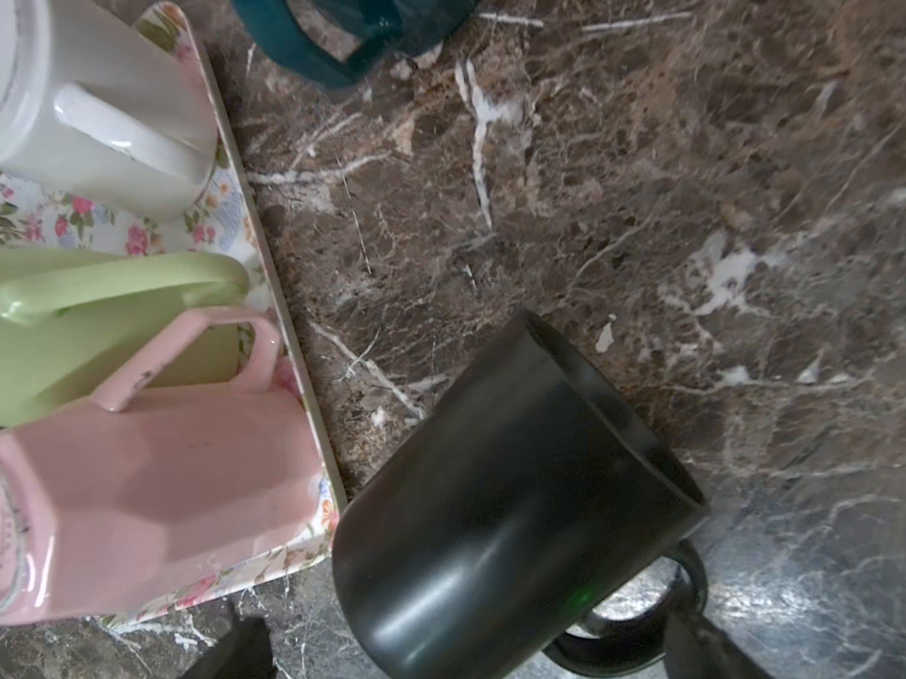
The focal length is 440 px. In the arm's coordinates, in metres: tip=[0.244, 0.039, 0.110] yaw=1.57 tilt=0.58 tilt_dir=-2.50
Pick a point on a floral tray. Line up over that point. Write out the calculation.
Floral tray: pixel (37, 216)
Where the gripper would land: (506, 589)
Gap right in the image: about -0.367 m
Gap up in the image: about 0.159 m
Image right, in the arm's axes = (cos(yaw), sin(yaw)) = (cos(1.57), sin(1.57)) = (0.001, 1.000)
Image up, in the arm's axes = (-sin(yaw), cos(yaw)) = (-1.000, 0.001)
Move = gap right * image right + gap up * image up = -0.367 * (0.001, 1.000) + 0.159 * (-1.000, 0.001) = (-0.159, -0.367) m
Target = tip + move = (0.244, 0.039) + (-0.159, -0.367) = (0.085, -0.328) m
Length of the move = sqrt((-0.159)^2 + (-0.367)^2) = 0.400 m
Already lined up (within 0.02 m)? 0.400 >= 0.02, so no
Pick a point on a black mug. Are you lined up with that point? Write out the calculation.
Black mug: pixel (531, 495)
Where the gripper would land: (506, 589)
Gap right in the image: about 0.008 m
Gap up in the image: about 0.024 m
Image right, in the arm's axes = (cos(yaw), sin(yaw)) = (cos(1.57), sin(1.57)) = (0.001, 1.000)
Image up, in the arm's axes = (-sin(yaw), cos(yaw)) = (-1.000, 0.001)
Move = gap right * image right + gap up * image up = 0.008 * (0.001, 1.000) + 0.024 * (-1.000, 0.001) = (-0.024, 0.008) m
Target = tip + move = (0.244, 0.039) + (-0.024, 0.008) = (0.220, 0.047) m
Length of the move = sqrt((-0.024)^2 + 0.008^2) = 0.025 m
Lined up (within 0.02 m)? 0.025 >= 0.02, so no
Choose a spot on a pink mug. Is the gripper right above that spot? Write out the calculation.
Pink mug: pixel (111, 500)
Where the gripper would land: (506, 589)
Gap right in the image: about -0.120 m
Gap up in the image: about 0.016 m
Image right, in the arm's axes = (cos(yaw), sin(yaw)) = (cos(1.57), sin(1.57)) = (0.001, 1.000)
Image up, in the arm's axes = (-sin(yaw), cos(yaw)) = (-1.000, 0.001)
Move = gap right * image right + gap up * image up = -0.120 * (0.001, 1.000) + 0.016 * (-1.000, 0.001) = (-0.016, -0.120) m
Target = tip + move = (0.244, 0.039) + (-0.016, -0.120) = (0.228, -0.081) m
Length of the move = sqrt((-0.016)^2 + (-0.120)^2) = 0.121 m
Lined up (within 0.02 m)? 0.121 >= 0.02, so no
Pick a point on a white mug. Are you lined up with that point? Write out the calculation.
White mug: pixel (67, 104)
Where the gripper would land: (506, 589)
Gap right in the image: about -0.188 m
Gap up in the image: about 0.157 m
Image right, in the arm's axes = (cos(yaw), sin(yaw)) = (cos(1.57), sin(1.57)) = (0.001, 1.000)
Image up, in the arm's axes = (-sin(yaw), cos(yaw)) = (-1.000, 0.001)
Move = gap right * image right + gap up * image up = -0.188 * (0.001, 1.000) + 0.157 * (-1.000, 0.001) = (-0.157, -0.188) m
Target = tip + move = (0.244, 0.039) + (-0.157, -0.188) = (0.087, -0.149) m
Length of the move = sqrt((-0.157)^2 + (-0.188)^2) = 0.245 m
Lined up (within 0.02 m)? 0.245 >= 0.02, so no
